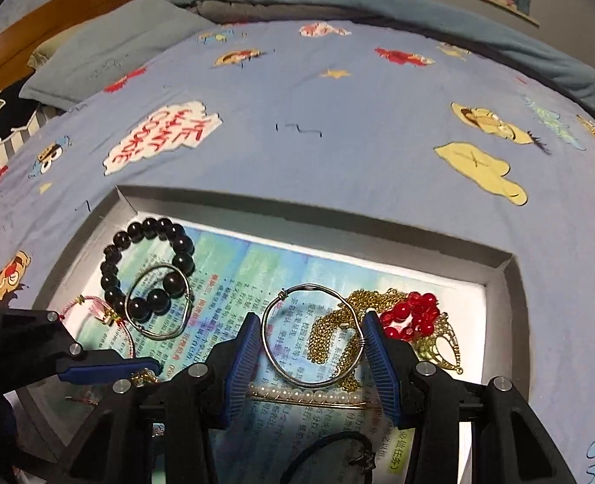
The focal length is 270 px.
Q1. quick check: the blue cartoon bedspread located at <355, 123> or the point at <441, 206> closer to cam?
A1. point at <441, 206>

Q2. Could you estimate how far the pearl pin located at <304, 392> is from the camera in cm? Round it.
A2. 11

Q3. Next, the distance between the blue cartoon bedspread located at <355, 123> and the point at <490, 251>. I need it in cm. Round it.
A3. 19

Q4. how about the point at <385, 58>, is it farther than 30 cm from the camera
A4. Yes

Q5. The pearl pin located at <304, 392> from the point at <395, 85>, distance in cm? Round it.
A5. 39

